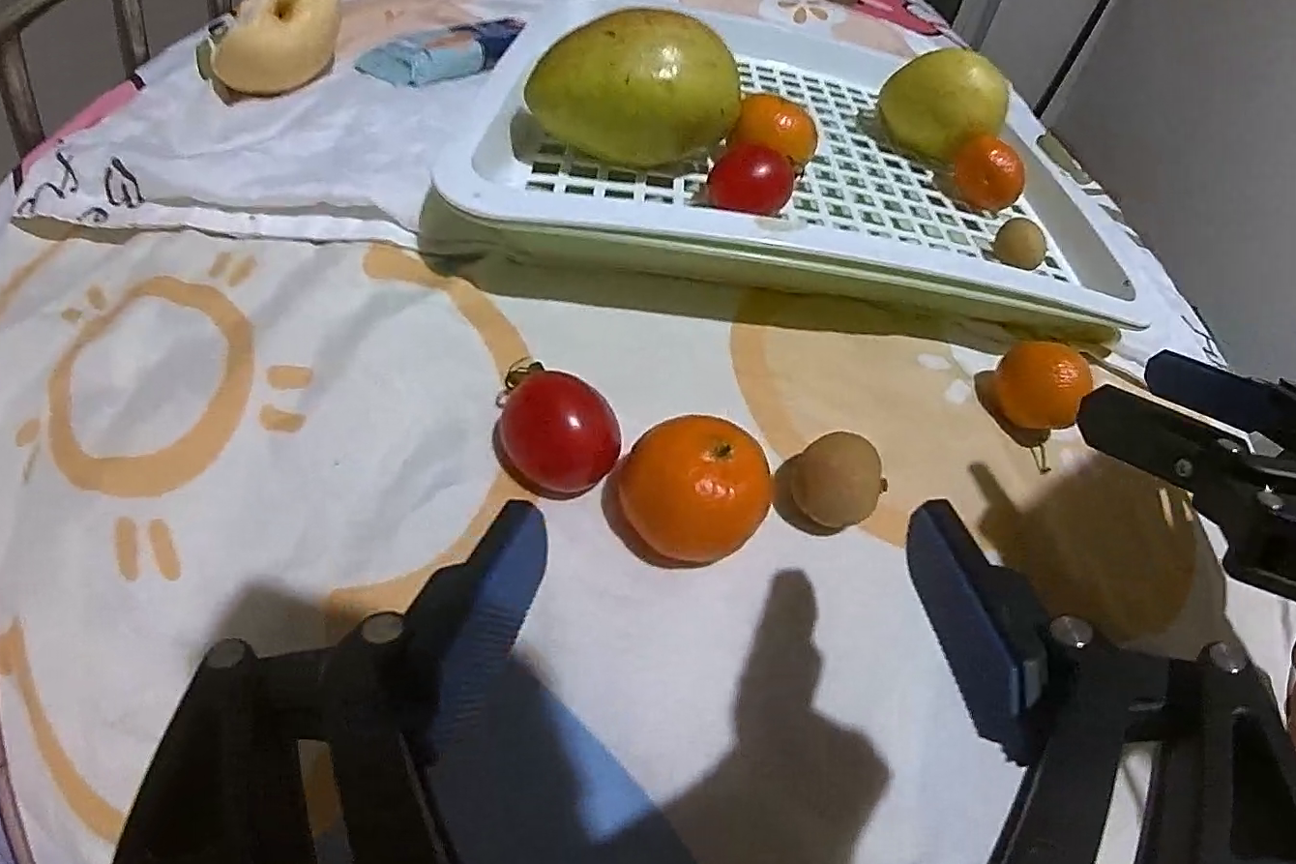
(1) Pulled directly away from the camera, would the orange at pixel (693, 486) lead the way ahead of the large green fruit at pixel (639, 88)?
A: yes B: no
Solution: B
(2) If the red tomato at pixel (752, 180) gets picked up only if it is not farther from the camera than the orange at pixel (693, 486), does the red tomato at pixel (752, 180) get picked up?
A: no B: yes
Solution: A
